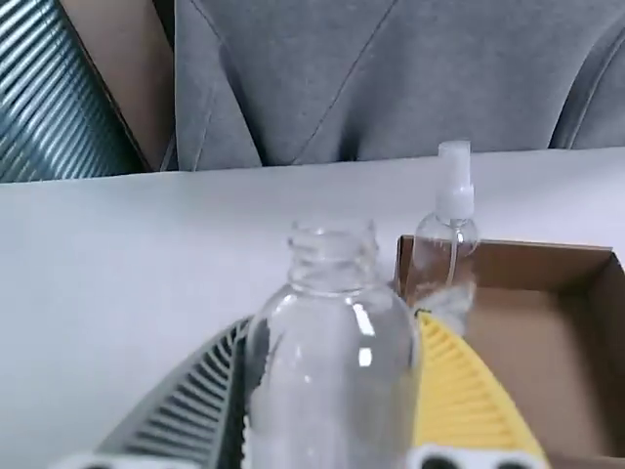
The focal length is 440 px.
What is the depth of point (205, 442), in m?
0.080
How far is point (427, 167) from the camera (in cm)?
46.7
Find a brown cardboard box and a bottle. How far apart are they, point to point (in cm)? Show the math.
Brown cardboard box: at (545, 327), depth ≈ 33.9 cm
Bottle: at (441, 276), depth ≈ 28.8 cm
Offset in the image plane ≈ 10.4 cm
Depth offset = 33.9 - 28.8 = 5.1 cm
Distance = √(offset in the image plane² + depth offset²) = √(10.4² + 5.1²) = 11.6 cm
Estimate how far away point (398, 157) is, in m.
0.497
